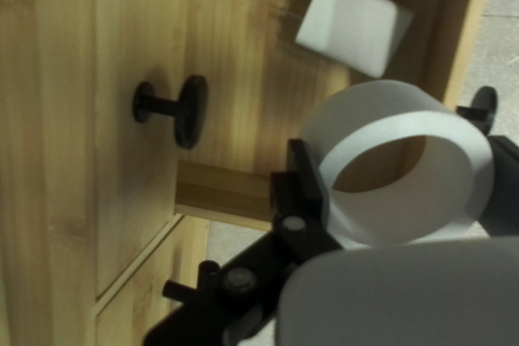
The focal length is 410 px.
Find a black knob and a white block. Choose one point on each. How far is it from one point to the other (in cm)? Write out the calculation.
Black knob: pixel (190, 111), depth ≈ 15.7 cm
White block: pixel (348, 27), depth ≈ 21.7 cm
Gap across the image ≈ 9.2 cm
Depth gap = 21.7 − 15.7 = 6.0 cm
Total distance = √(gap across the image² + depth gap²) = √(9.2² + 6.0²) = 11.0 cm
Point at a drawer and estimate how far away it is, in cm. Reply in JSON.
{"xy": [470, 24], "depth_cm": 17.2}
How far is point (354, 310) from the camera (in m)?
0.070
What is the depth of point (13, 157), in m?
0.144
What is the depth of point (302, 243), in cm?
10.4
